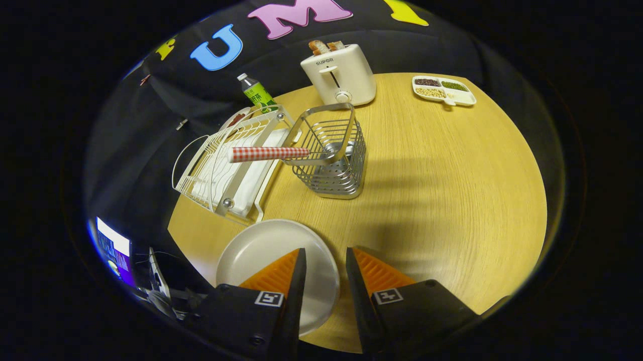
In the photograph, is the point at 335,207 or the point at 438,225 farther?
the point at 335,207

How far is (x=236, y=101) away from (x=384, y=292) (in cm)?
100.2

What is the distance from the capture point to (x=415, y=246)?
157mm

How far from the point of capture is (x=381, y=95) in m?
0.335

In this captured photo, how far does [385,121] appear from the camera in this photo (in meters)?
0.276

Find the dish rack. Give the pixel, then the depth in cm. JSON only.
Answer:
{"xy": [221, 171], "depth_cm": 39.4}

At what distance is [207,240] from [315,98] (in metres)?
0.555

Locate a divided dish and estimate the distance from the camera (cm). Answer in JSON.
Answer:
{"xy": [444, 90], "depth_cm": 23.7}

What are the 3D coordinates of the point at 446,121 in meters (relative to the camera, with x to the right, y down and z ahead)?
(0.222, -0.139, 0.218)

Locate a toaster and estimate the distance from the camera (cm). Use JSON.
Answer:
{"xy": [339, 75], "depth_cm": 25.3}

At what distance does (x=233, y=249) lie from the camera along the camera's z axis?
0.738 feet

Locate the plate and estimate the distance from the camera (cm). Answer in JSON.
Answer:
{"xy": [261, 250], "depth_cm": 22.1}

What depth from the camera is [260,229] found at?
0.753ft

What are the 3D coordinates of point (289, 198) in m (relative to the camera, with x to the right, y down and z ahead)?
(-0.061, 0.022, 0.267)

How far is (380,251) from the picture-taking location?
172mm

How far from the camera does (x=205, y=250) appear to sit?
0.283 m

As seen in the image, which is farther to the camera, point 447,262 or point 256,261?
point 256,261

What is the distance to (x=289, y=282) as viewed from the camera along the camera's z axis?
86mm

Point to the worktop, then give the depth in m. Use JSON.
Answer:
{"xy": [451, 190], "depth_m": 0.169}

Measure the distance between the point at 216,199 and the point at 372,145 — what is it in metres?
0.379

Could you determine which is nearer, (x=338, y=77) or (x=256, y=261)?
(x=256, y=261)

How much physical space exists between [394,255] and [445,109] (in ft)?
1.074

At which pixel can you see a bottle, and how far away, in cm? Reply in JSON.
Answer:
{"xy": [257, 93], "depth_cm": 39.0}
